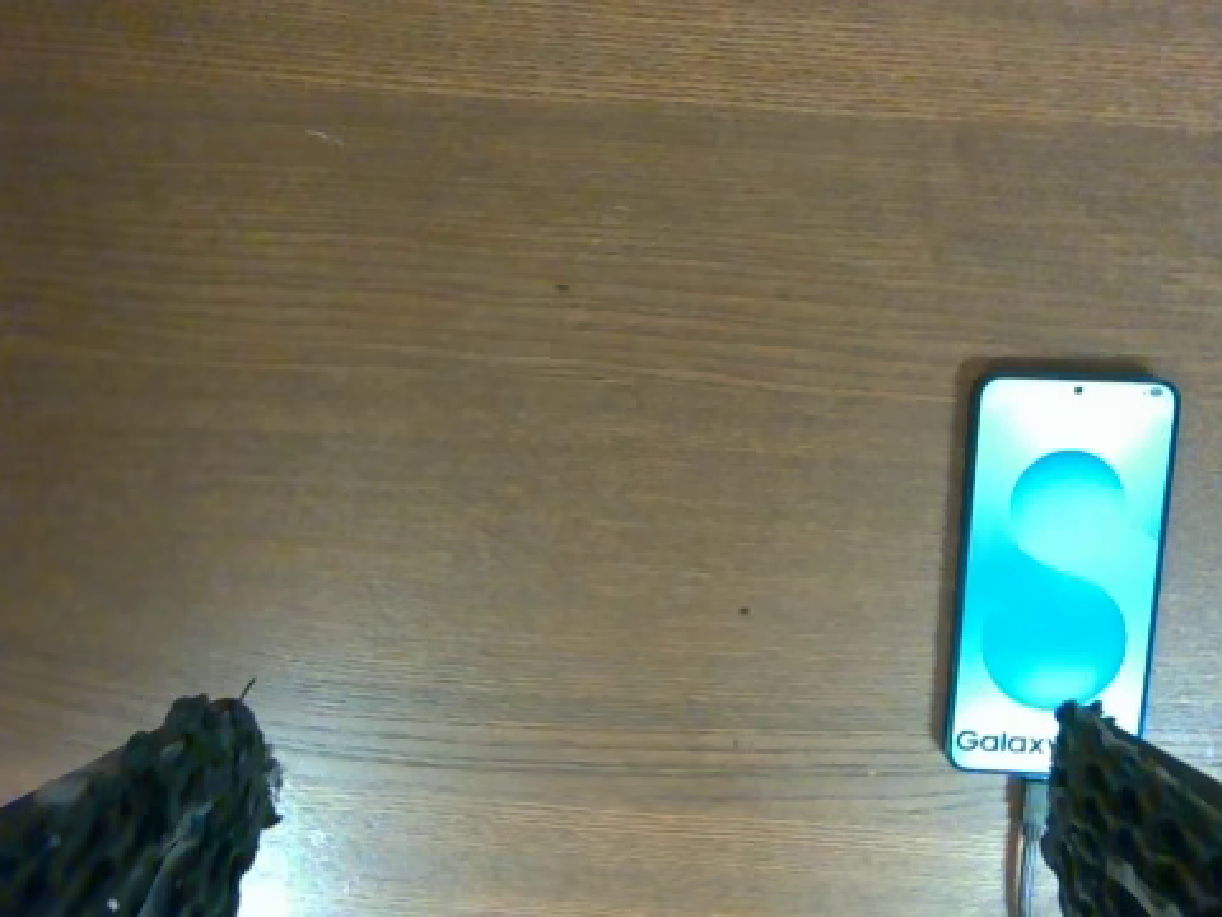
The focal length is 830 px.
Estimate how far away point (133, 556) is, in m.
0.34
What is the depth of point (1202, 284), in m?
0.31
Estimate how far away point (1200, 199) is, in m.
0.31
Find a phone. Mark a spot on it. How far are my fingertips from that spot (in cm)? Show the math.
Where the fingertips would meet: at (666, 752), depth ≈ 9.5 cm
Phone: at (1070, 454), depth ≈ 31.4 cm
Forward = object depth - fingertip depth = 31.4 - 9.5 = 21.9 cm
Right of the fingertips ≈ 15.2 cm
Down from the fingertips ≈ -3.6 cm
Distance = sqrt(forward^2 + right^2 + down^2) = sqrt(21.9^2 + 15.2^2 + (-3.6)^2) = 26.9 cm
